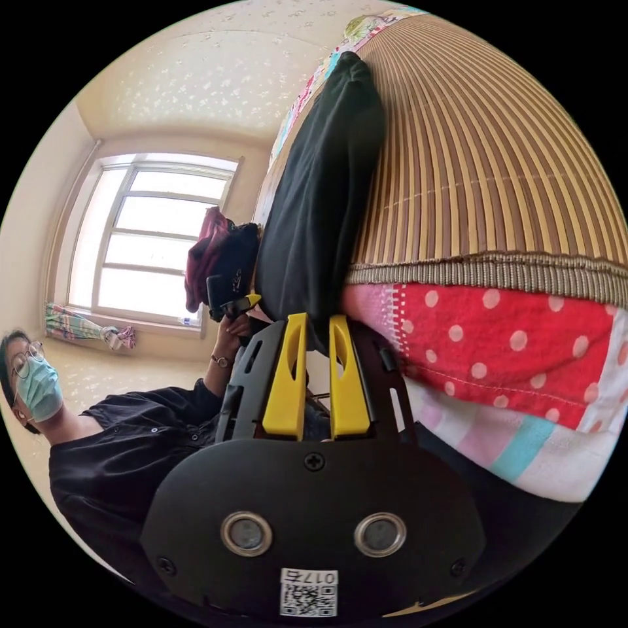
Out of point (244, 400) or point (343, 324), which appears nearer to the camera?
point (244, 400)

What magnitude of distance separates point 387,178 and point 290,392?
0.147 meters

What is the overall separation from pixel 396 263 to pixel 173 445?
1.501ft

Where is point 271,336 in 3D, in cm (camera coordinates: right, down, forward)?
(-2.4, 0.9, 9.8)

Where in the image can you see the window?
(150, 235)

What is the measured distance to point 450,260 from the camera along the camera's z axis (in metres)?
0.067

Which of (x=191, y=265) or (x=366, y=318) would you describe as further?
(x=191, y=265)

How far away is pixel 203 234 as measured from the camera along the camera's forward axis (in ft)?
1.831

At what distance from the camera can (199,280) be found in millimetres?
537

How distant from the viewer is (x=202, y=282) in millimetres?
549

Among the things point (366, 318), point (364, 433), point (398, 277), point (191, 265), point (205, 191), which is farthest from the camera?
point (205, 191)

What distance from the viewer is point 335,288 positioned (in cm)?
14.1

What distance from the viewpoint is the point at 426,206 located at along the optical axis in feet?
0.250

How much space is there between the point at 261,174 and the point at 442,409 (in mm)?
2004

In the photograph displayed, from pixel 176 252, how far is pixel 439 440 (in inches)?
80.62

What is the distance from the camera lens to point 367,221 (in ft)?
0.389

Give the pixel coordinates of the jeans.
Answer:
[314, 196]

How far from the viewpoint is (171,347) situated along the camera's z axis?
4.553ft

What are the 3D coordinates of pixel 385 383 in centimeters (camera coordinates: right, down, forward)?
(3.1, 2.7, 7.3)
